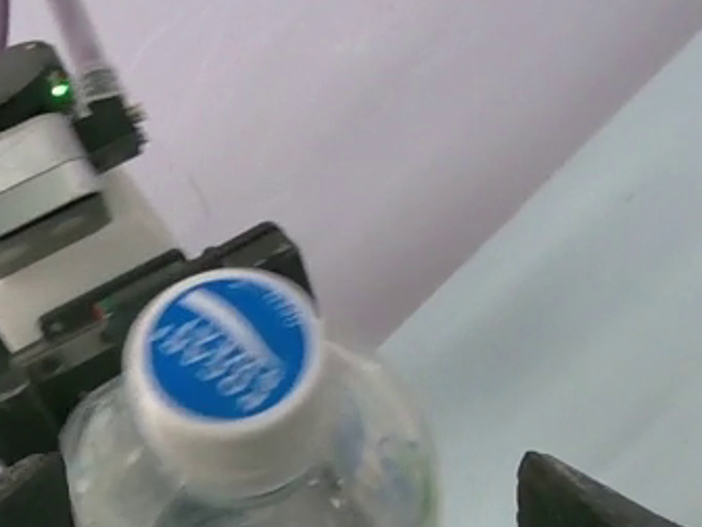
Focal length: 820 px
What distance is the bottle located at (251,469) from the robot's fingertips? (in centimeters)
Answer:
1.4
